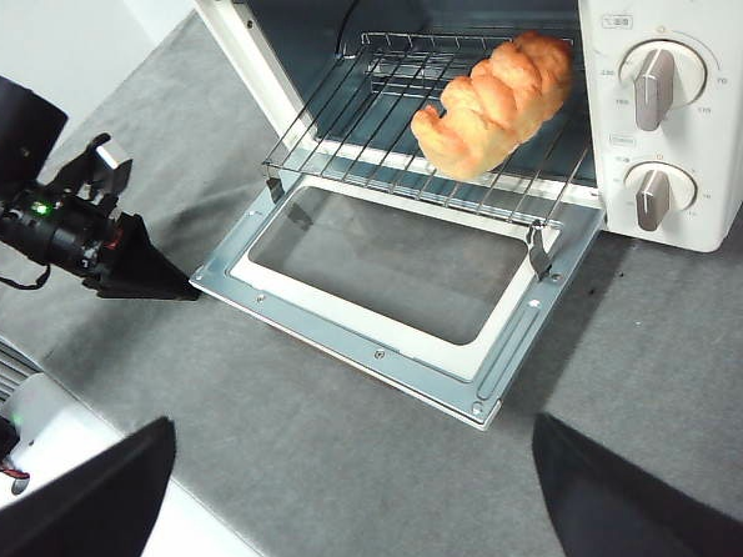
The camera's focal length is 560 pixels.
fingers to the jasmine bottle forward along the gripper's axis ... Not found
bread position in the image ... x=493, y=101
